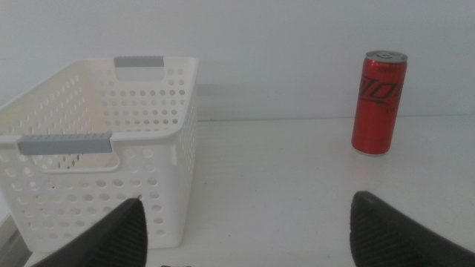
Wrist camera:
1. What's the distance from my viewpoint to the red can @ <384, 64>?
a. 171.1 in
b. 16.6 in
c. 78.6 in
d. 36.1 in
b
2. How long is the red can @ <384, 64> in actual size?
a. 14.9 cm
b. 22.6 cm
a
